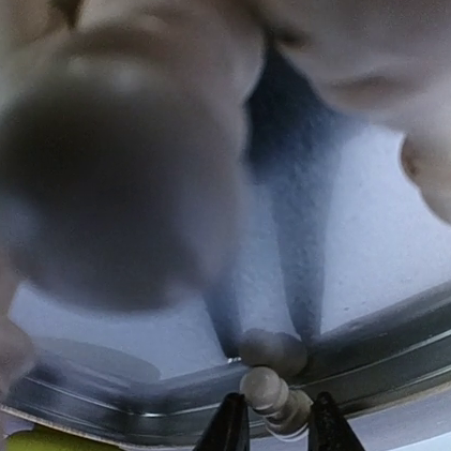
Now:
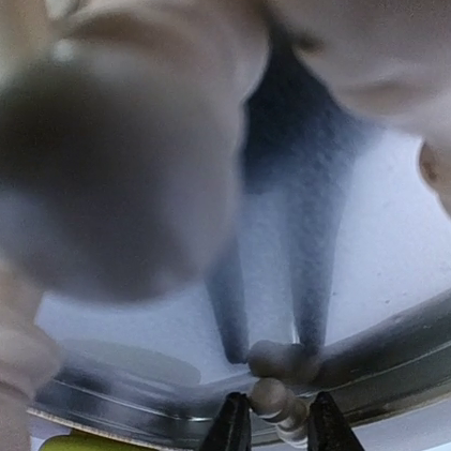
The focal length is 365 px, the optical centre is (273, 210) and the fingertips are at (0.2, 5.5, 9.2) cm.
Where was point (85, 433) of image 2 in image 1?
[43, 427]
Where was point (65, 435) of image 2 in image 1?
[28, 430]
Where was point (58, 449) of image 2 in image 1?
[23, 446]
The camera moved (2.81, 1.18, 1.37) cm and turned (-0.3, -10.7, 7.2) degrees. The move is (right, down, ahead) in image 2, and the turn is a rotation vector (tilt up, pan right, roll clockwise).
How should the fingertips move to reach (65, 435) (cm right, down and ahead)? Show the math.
Same point in image 1: (28, 430)
Lens distortion: significant, but it mostly cancels in the depth
With the camera's turn undone = (28, 430) rotated by (0.3, 10.7, -7.2) degrees = (143, 430)
Parallax in x = 143 - 65 = 78 px
Pixels from centre = 143 - 273 = -130 px
Depth = (focal length * move right - pixels from centre * move ahead) / parallax = (365 * 2.81 - (-130) * 1.37) / 78 = (1025.65 - (-178.1)) / 78 = 1203.75 / 78 = 15.4 cm
Right of the camera: about -11.6 cm
Down from the camera: about 12.6 cm
Offset = (right, down, depth) - fingertips = (-11.6, 12.6, 15.4) - (0.2, 5.5, 9.2) = (-11.8, 7.1, 6.2) cm
Is that point where the fingertips would close? no
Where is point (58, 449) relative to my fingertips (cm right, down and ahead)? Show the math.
Same point in image 1: (23, 446)
Lens distortion: significant, but it mostly cancels in the depth
With the camera's turn undone = (23, 446) rotated by (0.3, 10.7, -7.2) degrees = (140, 444)
Parallax in x = 140 - 58 = 82 px
Pixels from centre = 140 - 273 = -133 px
Depth = (focal length * move right - pixels from centre * move ahead) / parallax = (365 * 2.81 - (-133) * 1.37) / 82 = (1025.65 - (-182.21)) / 82 = 1207.86 / 82 = 14.7 cm
Right of the camera: about -11.9 cm
Down from the camera: about 13.2 cm
Offset = (right, down, depth) - fingertips = (-11.9, 13.2, 14.7) - (0.2, 5.5, 9.2) = (-12.1, 7.7, 5.5) cm
Is that point where the fingertips would close? no
